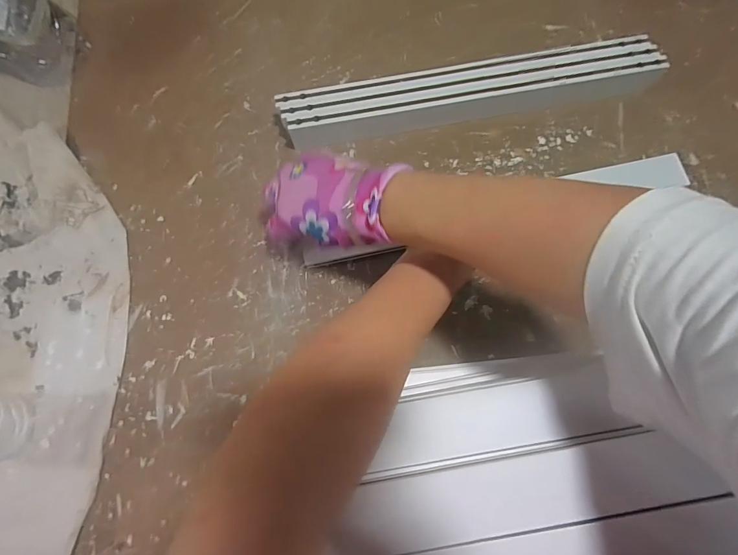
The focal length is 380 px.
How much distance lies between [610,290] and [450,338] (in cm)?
22.3

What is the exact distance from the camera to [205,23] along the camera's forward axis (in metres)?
0.494

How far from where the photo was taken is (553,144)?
0.447 metres

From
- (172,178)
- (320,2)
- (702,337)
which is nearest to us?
(702,337)

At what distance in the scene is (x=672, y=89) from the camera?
18.27 inches

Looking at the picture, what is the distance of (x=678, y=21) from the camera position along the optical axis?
0.481 meters

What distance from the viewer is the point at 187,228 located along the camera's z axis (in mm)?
427

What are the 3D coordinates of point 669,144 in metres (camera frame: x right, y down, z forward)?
(0.355, -0.158, 0.445)

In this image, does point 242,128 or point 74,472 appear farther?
point 242,128

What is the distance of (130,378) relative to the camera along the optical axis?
1.273 feet

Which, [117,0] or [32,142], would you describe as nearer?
[32,142]

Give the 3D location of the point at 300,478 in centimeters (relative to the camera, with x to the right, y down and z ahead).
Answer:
(-3.1, 9.0, 16.8)

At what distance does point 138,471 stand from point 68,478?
0.212 ft

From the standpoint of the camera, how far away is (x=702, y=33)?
0.483 m

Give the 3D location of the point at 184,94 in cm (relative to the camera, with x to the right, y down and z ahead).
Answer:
(-22.9, -22.7, 46.7)

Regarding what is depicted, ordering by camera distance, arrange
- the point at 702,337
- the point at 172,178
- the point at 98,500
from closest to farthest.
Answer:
the point at 702,337 < the point at 98,500 < the point at 172,178

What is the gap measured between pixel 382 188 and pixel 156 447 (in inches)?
13.22

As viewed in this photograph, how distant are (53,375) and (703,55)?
0.849 meters

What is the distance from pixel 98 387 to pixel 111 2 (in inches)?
19.81

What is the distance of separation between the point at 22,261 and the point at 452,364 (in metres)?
0.482

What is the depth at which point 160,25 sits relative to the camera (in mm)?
495

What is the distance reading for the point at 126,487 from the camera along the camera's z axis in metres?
0.363

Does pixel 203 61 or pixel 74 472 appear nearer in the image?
pixel 74 472
